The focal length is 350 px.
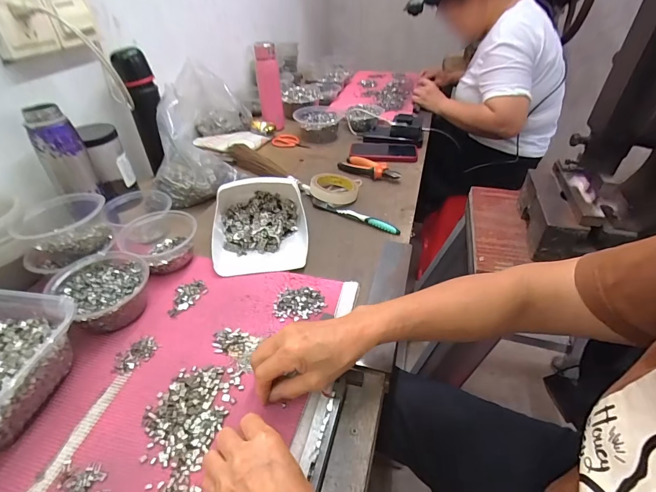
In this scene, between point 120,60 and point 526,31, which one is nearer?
point 120,60

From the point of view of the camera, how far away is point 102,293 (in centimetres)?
44.9

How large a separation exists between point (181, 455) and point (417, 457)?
34.3 cm

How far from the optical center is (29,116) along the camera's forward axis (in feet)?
1.71

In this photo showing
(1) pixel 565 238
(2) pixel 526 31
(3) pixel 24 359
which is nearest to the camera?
(3) pixel 24 359

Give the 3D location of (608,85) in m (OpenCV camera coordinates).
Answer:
(0.435, -0.250, 0.541)

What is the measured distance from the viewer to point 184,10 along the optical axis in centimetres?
102.7

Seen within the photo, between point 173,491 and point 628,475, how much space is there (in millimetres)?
366

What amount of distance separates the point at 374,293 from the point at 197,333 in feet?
0.82

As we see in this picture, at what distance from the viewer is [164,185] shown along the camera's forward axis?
0.67 meters

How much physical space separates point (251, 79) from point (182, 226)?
0.84 meters

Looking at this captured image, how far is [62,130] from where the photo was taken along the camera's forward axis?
0.55m

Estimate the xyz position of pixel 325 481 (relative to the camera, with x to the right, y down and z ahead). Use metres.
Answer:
(-0.002, 0.225, 0.332)

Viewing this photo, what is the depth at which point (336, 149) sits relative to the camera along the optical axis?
89.2 cm

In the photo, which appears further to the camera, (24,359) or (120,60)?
(120,60)

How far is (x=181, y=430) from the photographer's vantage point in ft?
1.16

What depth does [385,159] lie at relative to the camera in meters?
0.84

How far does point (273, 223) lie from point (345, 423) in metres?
0.34

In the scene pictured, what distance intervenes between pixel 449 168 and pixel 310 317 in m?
0.88

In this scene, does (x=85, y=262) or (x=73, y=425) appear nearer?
(x=73, y=425)

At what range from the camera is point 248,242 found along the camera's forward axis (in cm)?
58.1

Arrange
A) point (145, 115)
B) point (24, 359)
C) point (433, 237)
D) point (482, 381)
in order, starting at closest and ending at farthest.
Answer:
point (24, 359), point (145, 115), point (482, 381), point (433, 237)

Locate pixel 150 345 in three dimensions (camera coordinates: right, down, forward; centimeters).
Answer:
(-22.4, 12.6, 44.0)
